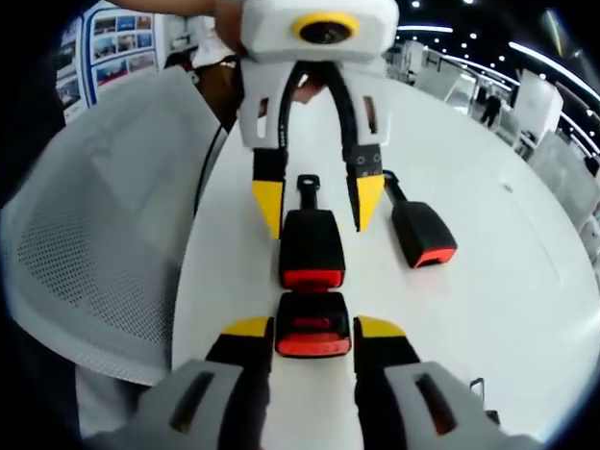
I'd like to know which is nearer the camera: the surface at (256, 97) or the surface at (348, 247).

The surface at (256, 97).

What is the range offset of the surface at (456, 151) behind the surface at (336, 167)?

About 8.2 cm.

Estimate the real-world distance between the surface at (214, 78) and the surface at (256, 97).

About 108.3 cm.

